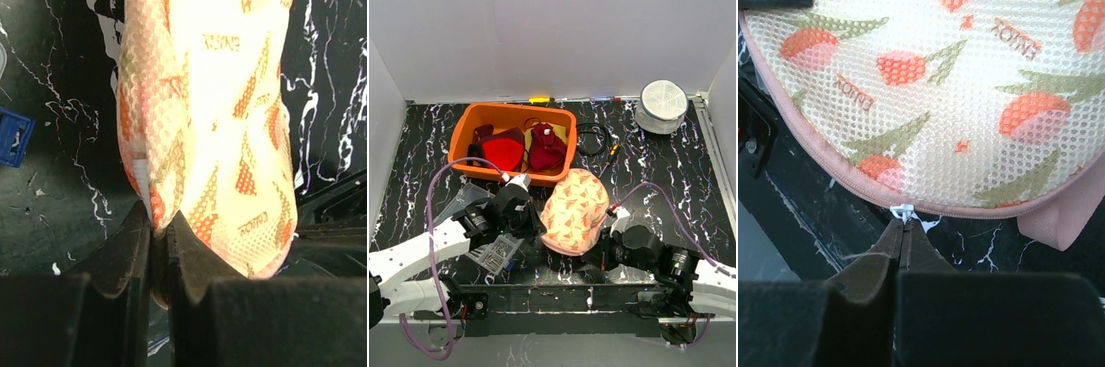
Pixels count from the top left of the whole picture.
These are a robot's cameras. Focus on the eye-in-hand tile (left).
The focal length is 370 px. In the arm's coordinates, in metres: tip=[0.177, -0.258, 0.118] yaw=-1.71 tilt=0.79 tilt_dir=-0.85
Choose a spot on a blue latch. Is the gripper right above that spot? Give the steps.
Blue latch: at (10, 137)
Spot straight below the gripper: (69, 151)
Error right in the image ≈ -0.039 m
Error up in the image ≈ 0.019 m
Image right, in the arm's axes = (cos(yaw), sin(yaw)) = (cos(-1.71), sin(-1.71)) = (-0.139, -0.990)
Image up, in the arm's axes = (-sin(yaw), cos(yaw)) = (0.990, -0.139)
Move = error right · image right + error up · image up = -0.039 · (-0.139, -0.990) + 0.019 · (0.990, -0.139) = (0.024, 0.036) m
New position = tip + move = (0.177, -0.258) + (0.024, 0.036) = (0.201, -0.222) m
Distance to move = √(0.024² + 0.036²) = 0.043 m
Lined up (within 0.02 m)? 0.043 ≥ 0.02, so no
